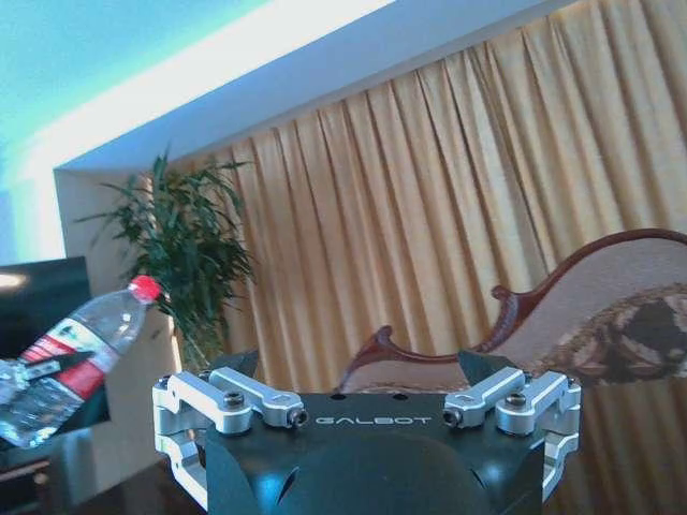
Q1. Depth to the bottle at column 84, row 379, please.
A. 0.43 meters
B. 0.21 meters
C. 0.10 meters
A1. A.

Q2. Report the depth value at the spot at pixel column 573, row 74.
A. 2.30 meters
B. 1.08 meters
C. 0.51 meters
A2. A.

Q3. How far is the spot at pixel column 414, row 162 from me, looking through this camera?
A. 1.76 meters
B. 1.20 meters
C. 0.81 meters
D. 2.59 meters
A3. D.

Q4. what depth is the spot at pixel column 104, row 451 at
A. 4.07 meters
B. 6.73 meters
C. 1.49 meters
D. 2.47 meters
A4. D.

